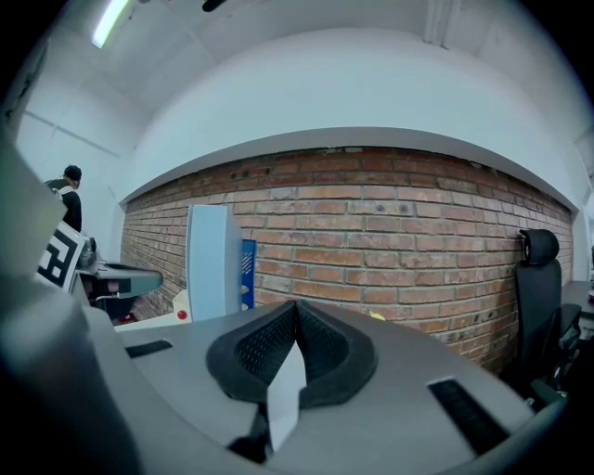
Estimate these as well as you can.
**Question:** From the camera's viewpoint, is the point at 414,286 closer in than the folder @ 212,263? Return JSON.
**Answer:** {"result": false}

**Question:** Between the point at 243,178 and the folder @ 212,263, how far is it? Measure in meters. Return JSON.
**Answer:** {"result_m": 0.586}

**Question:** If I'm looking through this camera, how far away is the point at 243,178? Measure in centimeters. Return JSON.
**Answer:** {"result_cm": 60.7}

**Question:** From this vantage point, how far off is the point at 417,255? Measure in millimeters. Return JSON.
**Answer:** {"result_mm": 386}

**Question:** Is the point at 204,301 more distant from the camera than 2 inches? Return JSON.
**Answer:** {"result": true}

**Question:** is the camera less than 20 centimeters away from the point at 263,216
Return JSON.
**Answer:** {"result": false}

